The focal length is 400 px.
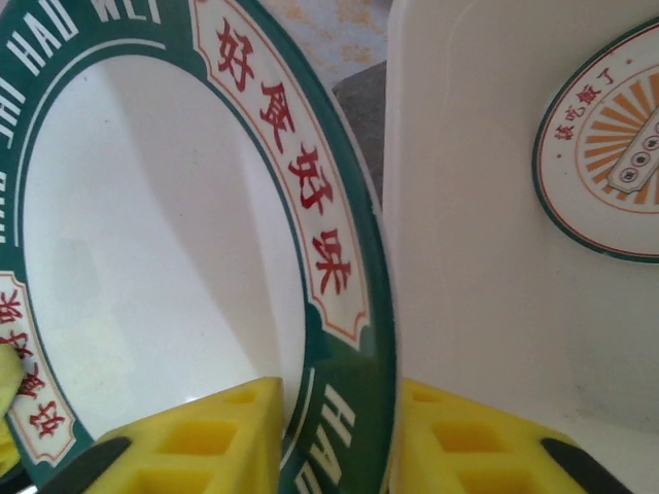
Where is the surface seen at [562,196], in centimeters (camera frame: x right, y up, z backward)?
(17.8, 3.7, -31.1)

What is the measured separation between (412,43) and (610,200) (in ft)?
0.591

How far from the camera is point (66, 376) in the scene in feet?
0.491

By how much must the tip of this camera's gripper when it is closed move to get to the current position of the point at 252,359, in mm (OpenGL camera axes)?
(-22, 5, -12)

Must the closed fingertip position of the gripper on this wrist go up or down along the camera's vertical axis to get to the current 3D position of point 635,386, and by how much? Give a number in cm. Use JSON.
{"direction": "down", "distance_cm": 6.1}

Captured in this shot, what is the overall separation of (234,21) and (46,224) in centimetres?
11.7

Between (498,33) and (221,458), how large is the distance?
32.3cm

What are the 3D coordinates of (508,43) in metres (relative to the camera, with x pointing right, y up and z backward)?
(0.129, 0.148, -0.295)

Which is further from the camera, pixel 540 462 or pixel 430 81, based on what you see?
pixel 430 81

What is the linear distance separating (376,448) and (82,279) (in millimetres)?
126

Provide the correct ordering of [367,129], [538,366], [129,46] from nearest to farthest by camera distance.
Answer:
[129,46] → [538,366] → [367,129]

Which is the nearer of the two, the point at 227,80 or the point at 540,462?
the point at 540,462

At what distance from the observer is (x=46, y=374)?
0.153m

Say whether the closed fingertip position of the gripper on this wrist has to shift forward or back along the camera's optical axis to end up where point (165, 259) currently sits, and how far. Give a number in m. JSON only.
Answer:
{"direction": "forward", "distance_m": 0.027}

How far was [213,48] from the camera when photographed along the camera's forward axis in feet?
0.271

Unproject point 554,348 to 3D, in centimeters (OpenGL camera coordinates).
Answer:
(16.4, -7.8, -29.7)

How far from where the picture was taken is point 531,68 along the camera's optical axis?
1.020 ft

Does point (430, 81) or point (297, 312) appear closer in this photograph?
point (297, 312)

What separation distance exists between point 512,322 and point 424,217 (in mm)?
100

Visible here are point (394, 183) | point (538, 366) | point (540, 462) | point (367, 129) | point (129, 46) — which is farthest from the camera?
point (367, 129)

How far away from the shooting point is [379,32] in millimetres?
533

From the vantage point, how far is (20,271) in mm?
151

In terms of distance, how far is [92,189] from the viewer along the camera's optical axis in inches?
5.21

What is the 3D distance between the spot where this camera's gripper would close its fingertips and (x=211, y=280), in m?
0.046

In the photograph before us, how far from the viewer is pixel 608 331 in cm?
28.6

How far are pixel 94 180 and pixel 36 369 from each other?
8.2cm

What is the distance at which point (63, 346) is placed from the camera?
0.151 meters
